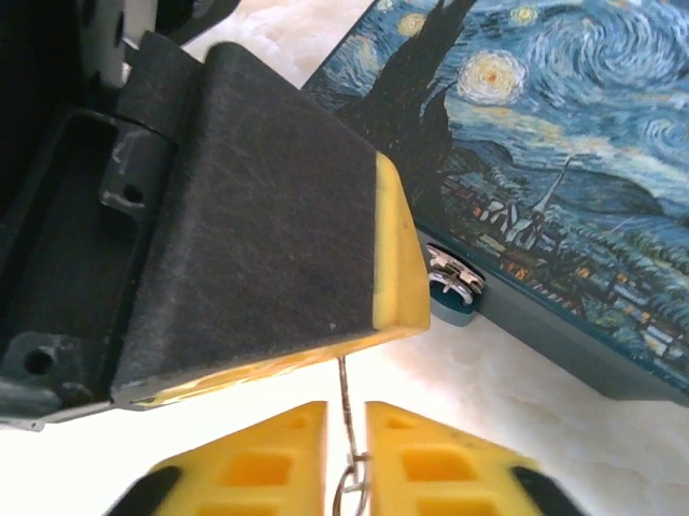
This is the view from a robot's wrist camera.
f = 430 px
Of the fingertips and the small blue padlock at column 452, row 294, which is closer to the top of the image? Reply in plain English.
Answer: The small blue padlock at column 452, row 294 is nearer the top of the image than the fingertips.
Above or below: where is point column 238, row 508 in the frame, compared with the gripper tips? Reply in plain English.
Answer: Point column 238, row 508 appears below the gripper tips in the frame.
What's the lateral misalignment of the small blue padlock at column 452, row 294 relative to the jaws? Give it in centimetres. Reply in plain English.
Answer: Roughly 4.4 centimetres to the right.
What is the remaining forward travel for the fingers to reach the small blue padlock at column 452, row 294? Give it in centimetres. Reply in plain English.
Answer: Approx. 8.4 centimetres.
